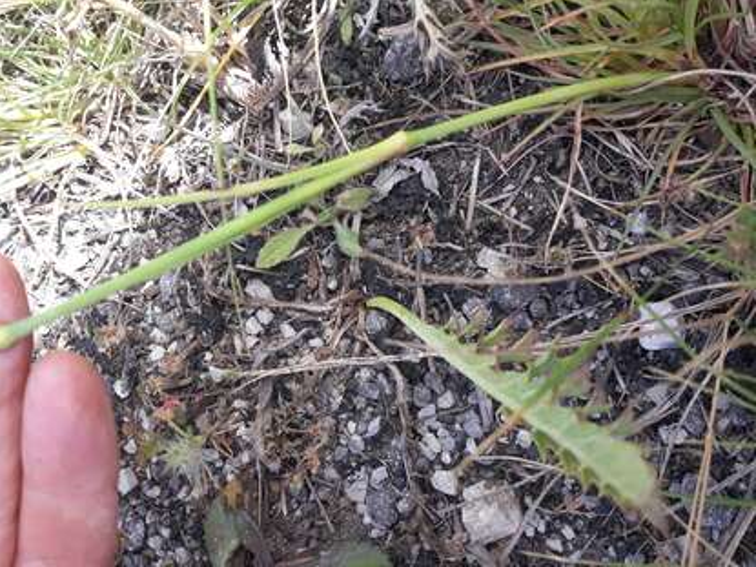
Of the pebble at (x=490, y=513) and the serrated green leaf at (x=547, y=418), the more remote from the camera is the pebble.
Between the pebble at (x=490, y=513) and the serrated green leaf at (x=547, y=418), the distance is 7.6 cm.
